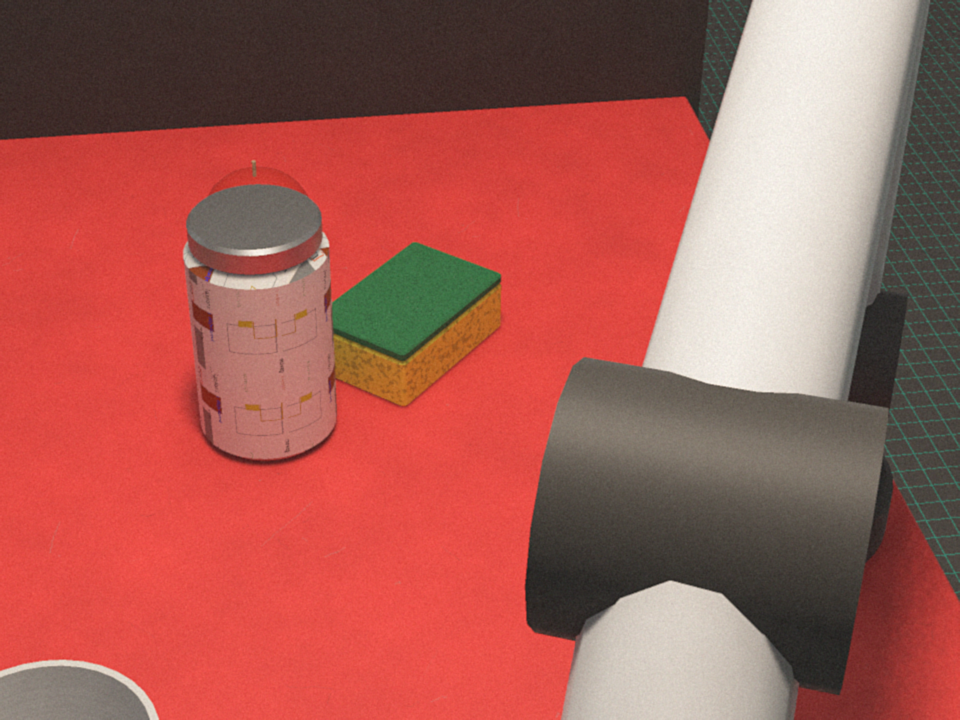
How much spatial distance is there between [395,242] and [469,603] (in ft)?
1.105

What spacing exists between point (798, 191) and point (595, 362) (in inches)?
3.90

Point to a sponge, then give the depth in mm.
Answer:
(413,321), 978 mm

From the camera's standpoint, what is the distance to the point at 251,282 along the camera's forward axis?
0.865m

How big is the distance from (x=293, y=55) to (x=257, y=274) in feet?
1.299

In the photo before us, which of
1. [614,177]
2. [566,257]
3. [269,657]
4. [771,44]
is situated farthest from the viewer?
[614,177]

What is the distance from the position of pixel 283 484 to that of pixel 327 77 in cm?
41.2

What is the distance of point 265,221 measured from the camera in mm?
879

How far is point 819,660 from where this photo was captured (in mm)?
485

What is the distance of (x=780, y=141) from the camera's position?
58.5 cm

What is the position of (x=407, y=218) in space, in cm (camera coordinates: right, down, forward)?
(-4.8, -9.3, 114.3)

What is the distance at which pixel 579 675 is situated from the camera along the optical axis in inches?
19.51

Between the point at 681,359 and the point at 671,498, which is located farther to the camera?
the point at 681,359

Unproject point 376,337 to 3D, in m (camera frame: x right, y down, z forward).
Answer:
(-0.058, -0.013, 0.965)

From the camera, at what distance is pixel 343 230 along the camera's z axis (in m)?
1.130

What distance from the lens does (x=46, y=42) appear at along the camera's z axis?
1187 mm

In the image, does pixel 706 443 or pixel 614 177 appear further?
pixel 614 177

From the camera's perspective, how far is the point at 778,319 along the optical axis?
1.746ft
